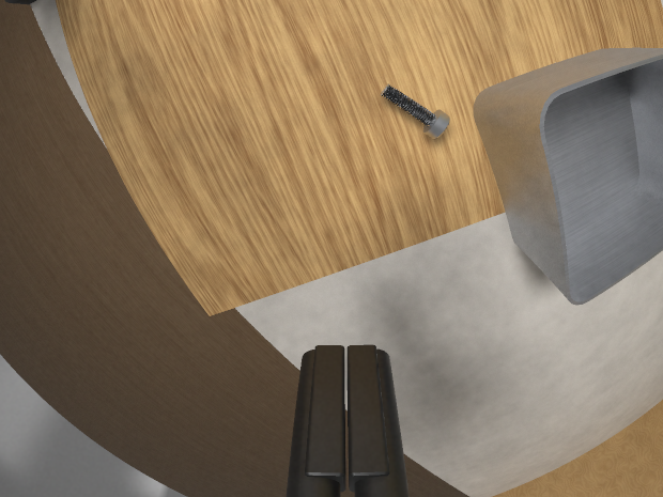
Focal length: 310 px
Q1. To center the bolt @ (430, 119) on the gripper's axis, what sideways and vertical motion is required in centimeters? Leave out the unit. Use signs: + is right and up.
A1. 4.3, 6.0

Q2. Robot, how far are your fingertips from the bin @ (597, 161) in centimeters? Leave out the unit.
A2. 20.4

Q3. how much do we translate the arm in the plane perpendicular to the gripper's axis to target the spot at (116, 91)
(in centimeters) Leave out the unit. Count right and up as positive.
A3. -14.1, 9.4

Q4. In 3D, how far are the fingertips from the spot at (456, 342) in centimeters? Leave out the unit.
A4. 17.0

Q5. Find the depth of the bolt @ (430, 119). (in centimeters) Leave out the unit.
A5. 14.0

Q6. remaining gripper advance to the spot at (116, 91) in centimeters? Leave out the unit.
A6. 10.5

